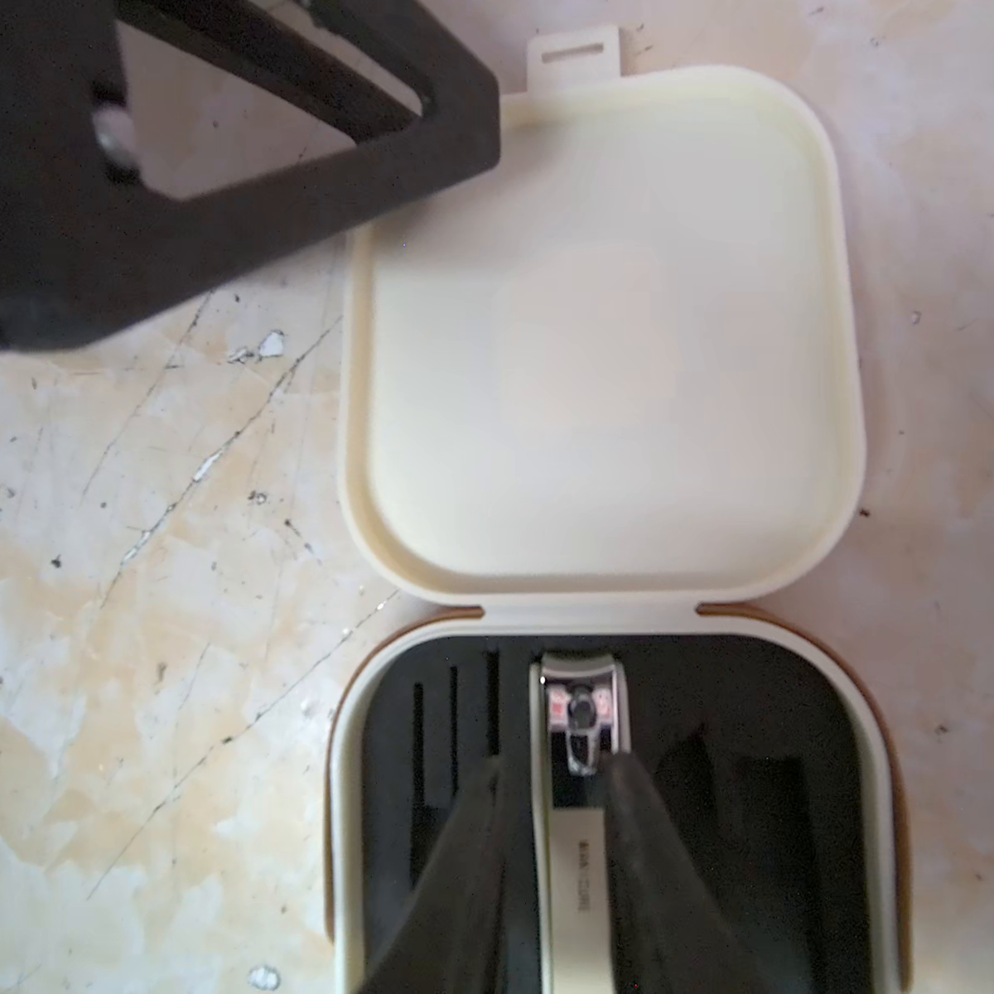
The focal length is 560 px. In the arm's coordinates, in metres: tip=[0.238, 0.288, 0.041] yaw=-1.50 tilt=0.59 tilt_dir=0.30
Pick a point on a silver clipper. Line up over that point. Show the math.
Silver clipper: pixel (581, 710)
Where the gripper would land: (564, 763)
Offset right in the image ≈ 0.004 m
Offset up in the image ≈ 0.010 m
Image right, in the arm's axes = (cos(yaw), sin(yaw)) = (cos(-1.50), sin(-1.50)) = (0.071, -0.997)
Image up, in the arm's axes = (-sin(yaw), cos(yaw)) = (0.997, 0.071)
Move = offset right * image right + offset up * image up = 0.004 * (0.071, -0.997) + 0.010 * (0.997, 0.071) = (0.010, -0.003) m
Target = tip + move = (0.238, 0.288) + (0.010, -0.003) = (0.248, 0.285) m
Distance to move = sqrt(0.010^2 + (-0.003)^2) = 0.010 m
Already lined up (within 0.02 m)? 0.010 < 0.02, so yes
